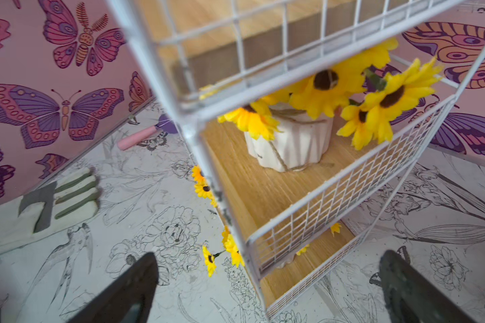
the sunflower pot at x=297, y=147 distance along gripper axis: 11.3 centimetres.
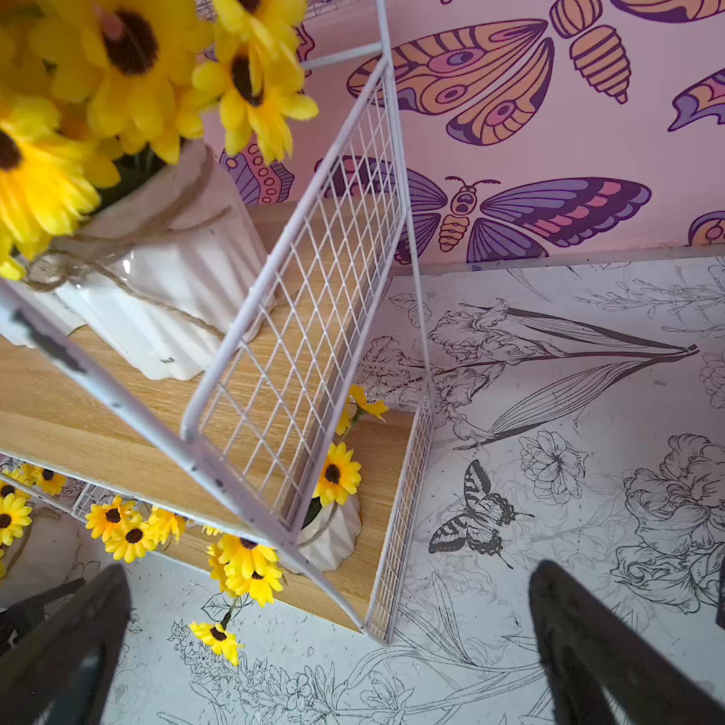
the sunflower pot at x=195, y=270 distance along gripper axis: 10.2 centimetres.
